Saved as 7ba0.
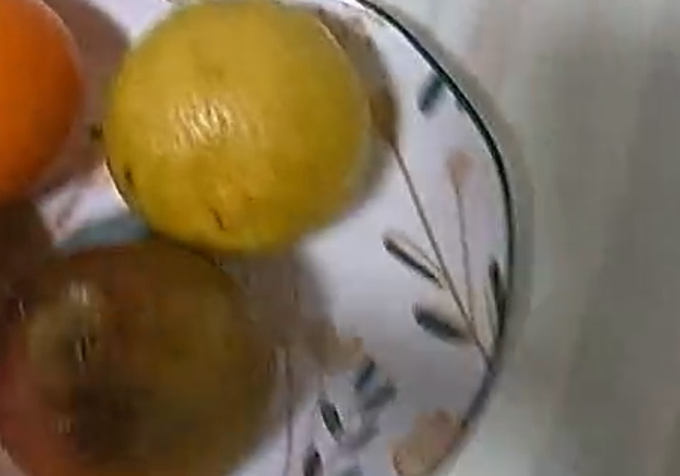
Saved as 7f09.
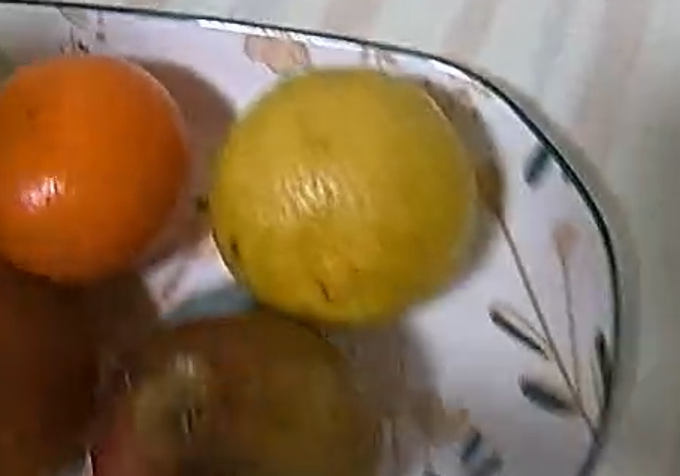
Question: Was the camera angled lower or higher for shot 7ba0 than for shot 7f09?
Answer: lower

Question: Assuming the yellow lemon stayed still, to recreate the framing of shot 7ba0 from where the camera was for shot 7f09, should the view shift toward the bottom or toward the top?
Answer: toward the bottom

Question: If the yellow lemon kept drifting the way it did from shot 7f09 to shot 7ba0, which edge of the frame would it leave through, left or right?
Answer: left

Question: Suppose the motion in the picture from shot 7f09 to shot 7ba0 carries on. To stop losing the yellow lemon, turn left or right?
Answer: left

